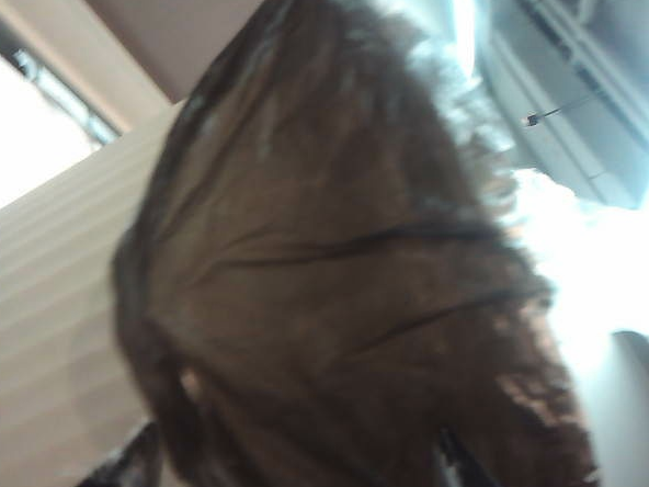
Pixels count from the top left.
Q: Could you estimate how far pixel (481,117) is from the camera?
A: Around 0.120m
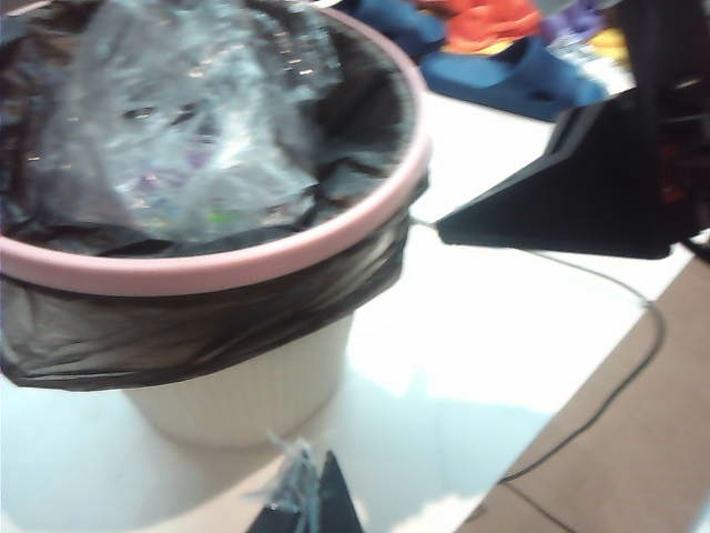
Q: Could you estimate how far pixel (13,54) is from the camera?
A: Around 0.268m
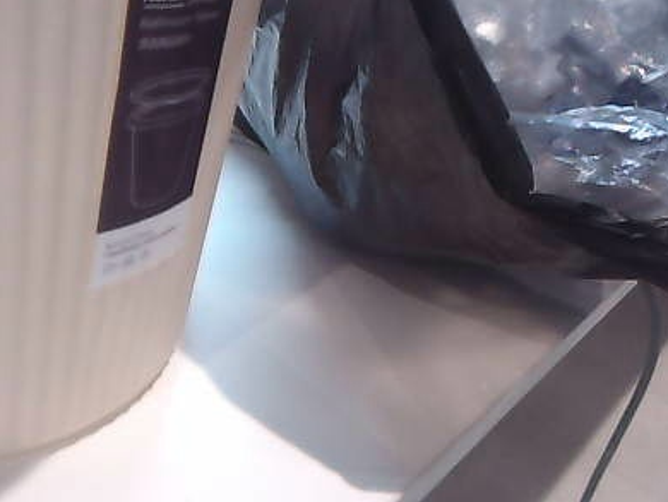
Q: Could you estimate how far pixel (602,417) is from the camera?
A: Around 1.669m
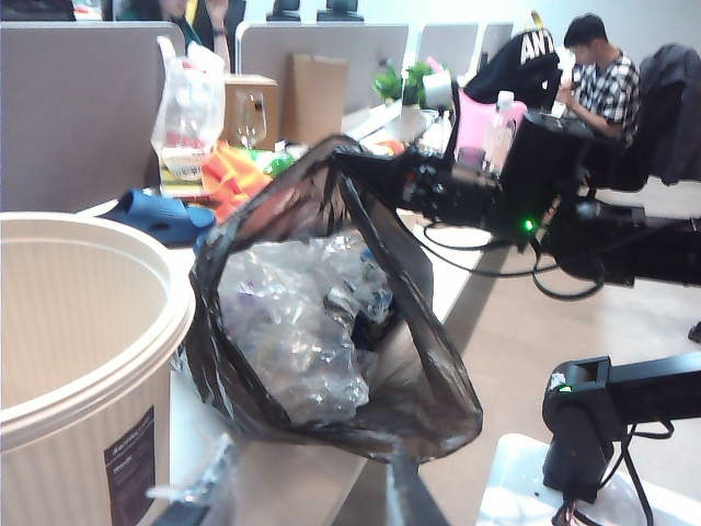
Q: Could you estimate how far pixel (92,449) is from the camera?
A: Around 0.291m
